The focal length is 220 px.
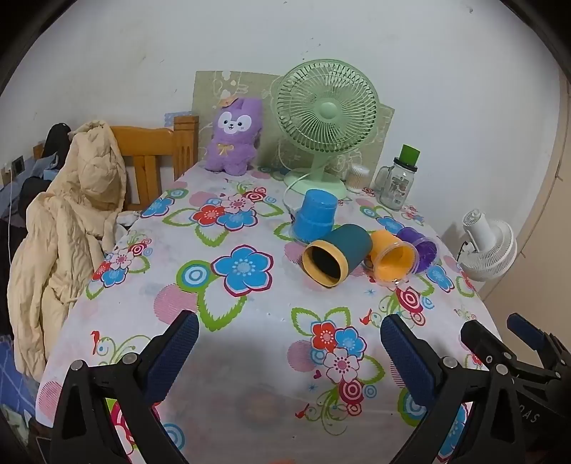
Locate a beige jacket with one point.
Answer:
[68,228]

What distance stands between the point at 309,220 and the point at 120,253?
0.303m

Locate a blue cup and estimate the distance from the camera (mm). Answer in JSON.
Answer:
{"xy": [316, 216], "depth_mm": 332}

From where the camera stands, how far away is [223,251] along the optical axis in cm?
31.6

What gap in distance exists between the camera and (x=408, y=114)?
1.692 ft

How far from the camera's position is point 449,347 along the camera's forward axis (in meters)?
0.236

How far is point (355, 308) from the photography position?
0.903 ft

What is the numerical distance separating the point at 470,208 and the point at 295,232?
883 millimetres

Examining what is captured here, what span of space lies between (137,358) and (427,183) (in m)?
0.872

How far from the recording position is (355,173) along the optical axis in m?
0.580

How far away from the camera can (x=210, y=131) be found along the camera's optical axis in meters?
0.563

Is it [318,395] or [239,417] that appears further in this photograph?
[318,395]

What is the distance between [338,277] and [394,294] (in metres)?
0.099

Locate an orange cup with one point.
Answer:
[393,255]

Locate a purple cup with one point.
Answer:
(421, 246)

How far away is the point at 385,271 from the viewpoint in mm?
344

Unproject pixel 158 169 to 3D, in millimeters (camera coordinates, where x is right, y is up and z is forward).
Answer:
(-433, 270, 610)

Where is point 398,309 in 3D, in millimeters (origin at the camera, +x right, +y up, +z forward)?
(163, -88, 285)

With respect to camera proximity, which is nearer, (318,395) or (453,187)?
(318,395)

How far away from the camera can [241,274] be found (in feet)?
0.944

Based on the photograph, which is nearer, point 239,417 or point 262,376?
point 239,417

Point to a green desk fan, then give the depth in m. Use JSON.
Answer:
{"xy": [327, 121], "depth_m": 0.371}
